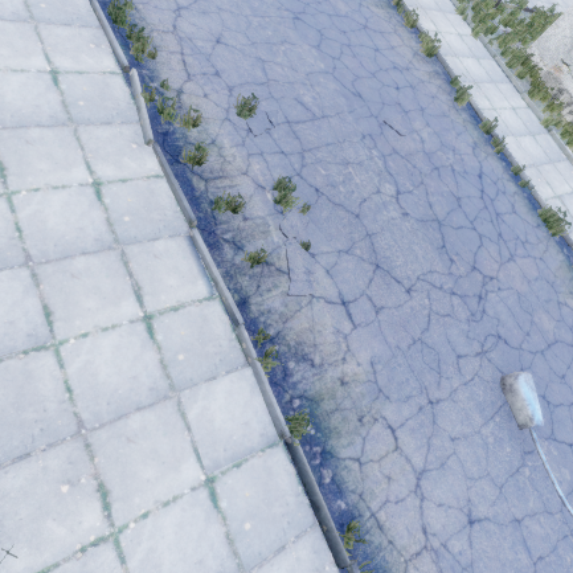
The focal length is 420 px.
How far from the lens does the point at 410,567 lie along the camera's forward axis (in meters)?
5.29

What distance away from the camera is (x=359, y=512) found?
17.4ft

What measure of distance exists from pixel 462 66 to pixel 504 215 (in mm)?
5350

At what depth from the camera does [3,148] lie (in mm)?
5288

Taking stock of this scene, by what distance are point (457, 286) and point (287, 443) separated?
14.9 ft

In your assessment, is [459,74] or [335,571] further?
[459,74]

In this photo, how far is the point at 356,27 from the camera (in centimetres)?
1044

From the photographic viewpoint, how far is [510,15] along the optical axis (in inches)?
593

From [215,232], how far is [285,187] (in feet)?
5.15

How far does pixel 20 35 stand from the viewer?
20.0ft

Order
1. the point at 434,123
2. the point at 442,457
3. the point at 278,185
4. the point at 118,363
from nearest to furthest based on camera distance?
the point at 118,363 < the point at 442,457 < the point at 278,185 < the point at 434,123

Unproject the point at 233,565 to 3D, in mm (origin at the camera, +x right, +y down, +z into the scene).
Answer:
(-549, 2888, 4498)

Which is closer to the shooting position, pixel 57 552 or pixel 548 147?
pixel 57 552

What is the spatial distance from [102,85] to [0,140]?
1799mm

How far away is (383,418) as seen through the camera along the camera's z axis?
5.99 metres

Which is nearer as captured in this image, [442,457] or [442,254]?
[442,457]

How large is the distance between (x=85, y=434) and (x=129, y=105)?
476 cm

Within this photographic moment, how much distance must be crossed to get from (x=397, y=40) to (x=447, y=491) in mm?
10734

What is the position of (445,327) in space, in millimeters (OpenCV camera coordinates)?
(2721, 689, 7278)

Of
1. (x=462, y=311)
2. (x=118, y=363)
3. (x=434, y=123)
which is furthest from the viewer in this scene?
(x=434, y=123)

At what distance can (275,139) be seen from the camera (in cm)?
746

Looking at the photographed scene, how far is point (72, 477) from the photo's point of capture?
13.9 feet

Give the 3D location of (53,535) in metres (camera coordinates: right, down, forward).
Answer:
(-2.14, 2.28, 3.99)
